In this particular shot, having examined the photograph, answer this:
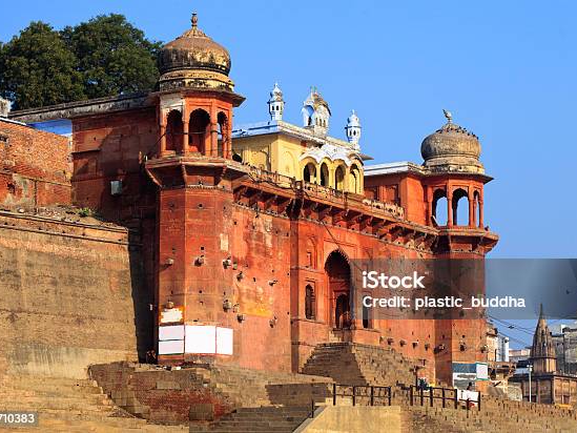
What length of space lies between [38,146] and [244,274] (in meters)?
7.36

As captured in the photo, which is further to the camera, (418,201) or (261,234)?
(418,201)

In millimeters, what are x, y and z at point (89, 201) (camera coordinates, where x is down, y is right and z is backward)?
(-464, -6048, -50576)

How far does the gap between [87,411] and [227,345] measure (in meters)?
5.54

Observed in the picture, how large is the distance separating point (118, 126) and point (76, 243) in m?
5.27

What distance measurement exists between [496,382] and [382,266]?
35.2ft

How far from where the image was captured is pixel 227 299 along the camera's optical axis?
47.2m

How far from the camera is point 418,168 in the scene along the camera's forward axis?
6043cm

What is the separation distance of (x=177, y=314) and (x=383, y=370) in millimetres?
8542

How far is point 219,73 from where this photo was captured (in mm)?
48442

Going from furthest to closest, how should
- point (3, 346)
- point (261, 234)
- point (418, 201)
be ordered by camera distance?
point (418, 201)
point (261, 234)
point (3, 346)

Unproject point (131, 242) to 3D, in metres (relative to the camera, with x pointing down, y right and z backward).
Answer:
(0.75, -4.56, -48.39)

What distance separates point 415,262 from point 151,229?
1401 cm

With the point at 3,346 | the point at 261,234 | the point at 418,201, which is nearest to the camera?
the point at 3,346

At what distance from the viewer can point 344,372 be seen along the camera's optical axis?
50871mm

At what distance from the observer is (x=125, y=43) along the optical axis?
2565 inches

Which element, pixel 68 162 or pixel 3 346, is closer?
pixel 3 346

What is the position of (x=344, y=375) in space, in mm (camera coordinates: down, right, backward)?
(4869, 1703, -50778)

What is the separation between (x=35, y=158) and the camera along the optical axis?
4995 centimetres

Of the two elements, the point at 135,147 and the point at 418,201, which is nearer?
the point at 135,147

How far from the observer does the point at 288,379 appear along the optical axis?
47969 mm

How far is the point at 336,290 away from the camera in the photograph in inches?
2182

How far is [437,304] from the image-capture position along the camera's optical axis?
6014 cm
